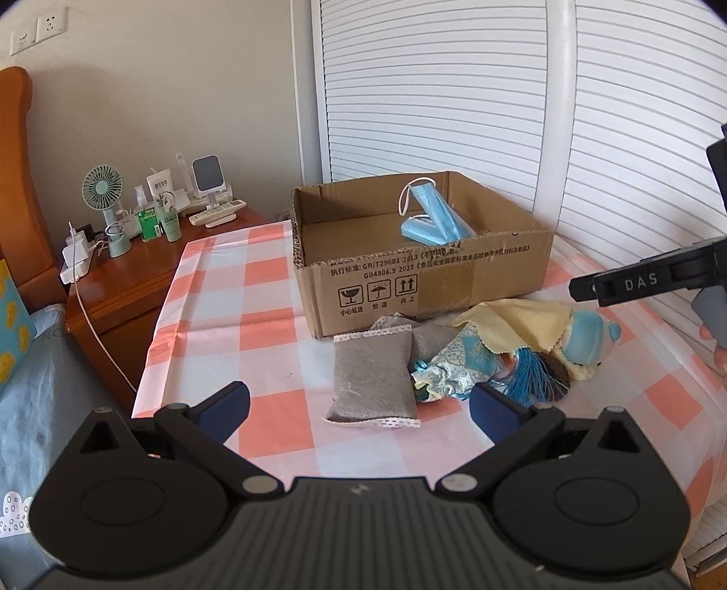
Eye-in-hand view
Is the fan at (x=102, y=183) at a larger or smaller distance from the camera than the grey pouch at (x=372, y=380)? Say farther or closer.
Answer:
farther
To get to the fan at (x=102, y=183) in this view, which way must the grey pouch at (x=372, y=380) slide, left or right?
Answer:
left
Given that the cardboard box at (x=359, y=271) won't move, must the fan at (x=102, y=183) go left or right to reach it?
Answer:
right
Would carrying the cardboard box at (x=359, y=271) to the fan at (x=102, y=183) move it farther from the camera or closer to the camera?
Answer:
farther
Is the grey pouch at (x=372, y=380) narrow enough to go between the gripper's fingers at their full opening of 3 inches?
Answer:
yes
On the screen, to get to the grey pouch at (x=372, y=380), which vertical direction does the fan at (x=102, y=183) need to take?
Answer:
down
